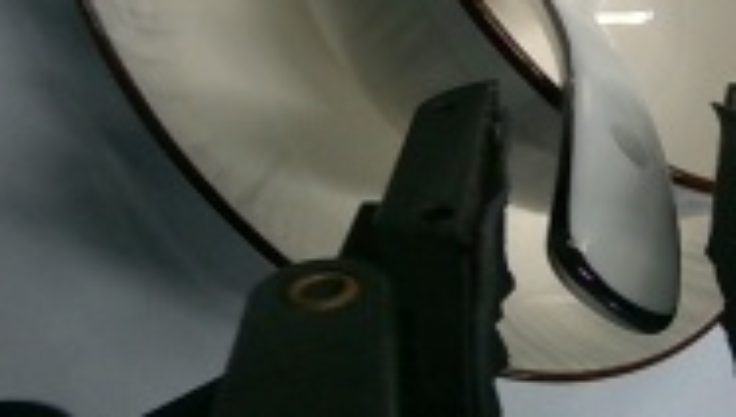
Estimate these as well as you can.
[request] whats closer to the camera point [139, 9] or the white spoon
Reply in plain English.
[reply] The white spoon, it seems.
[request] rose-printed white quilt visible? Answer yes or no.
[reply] No
